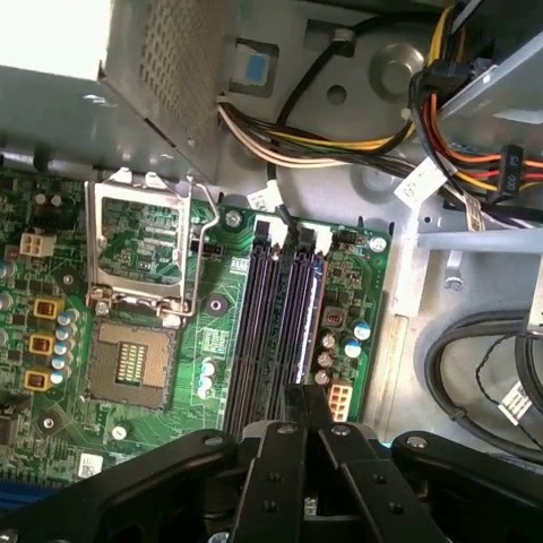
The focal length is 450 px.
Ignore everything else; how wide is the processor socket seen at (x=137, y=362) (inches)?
Around 1.6 inches across.
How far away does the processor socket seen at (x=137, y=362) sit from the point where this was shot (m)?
I'd say 0.225 meters.
